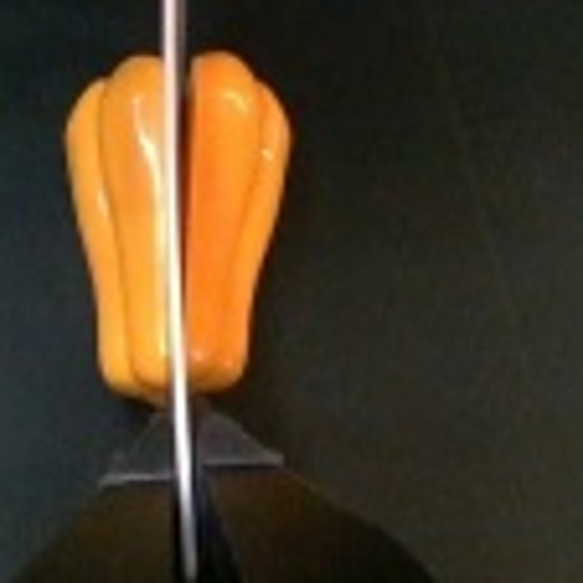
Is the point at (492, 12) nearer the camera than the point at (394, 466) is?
no
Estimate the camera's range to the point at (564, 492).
19.3 cm
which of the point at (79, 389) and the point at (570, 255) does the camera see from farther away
the point at (570, 255)
